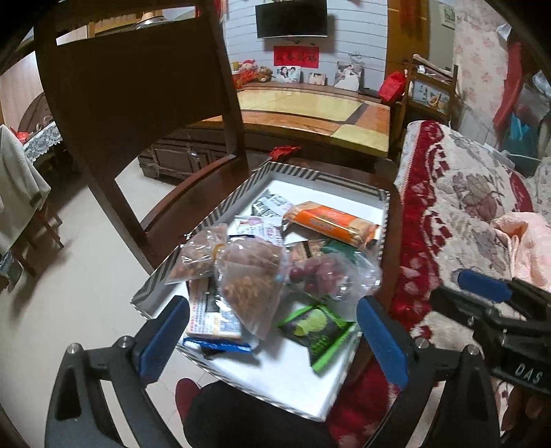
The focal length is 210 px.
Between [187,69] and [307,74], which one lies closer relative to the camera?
[187,69]

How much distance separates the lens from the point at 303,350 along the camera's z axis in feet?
0.606

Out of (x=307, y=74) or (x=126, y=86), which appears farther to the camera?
(x=307, y=74)

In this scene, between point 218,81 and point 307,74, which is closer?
point 218,81

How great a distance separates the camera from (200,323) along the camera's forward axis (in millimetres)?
173

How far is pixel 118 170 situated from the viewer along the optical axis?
9.54 inches

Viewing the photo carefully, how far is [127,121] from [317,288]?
1.119 feet

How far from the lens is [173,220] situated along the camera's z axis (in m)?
0.338

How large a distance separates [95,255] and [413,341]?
1.276 metres

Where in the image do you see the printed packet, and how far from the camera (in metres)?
(210,319), 0.172 metres

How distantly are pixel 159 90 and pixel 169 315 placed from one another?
351 mm

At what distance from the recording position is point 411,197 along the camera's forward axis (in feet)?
1.258

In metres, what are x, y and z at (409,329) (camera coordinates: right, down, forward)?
(0.171, 0.113, 0.204)

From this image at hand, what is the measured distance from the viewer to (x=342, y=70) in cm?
137.6

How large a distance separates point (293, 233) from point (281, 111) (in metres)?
0.638

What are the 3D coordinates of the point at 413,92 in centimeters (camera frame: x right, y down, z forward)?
(94.1, -97.4, 92.3)

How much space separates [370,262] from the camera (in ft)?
0.666

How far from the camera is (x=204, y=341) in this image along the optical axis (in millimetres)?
171
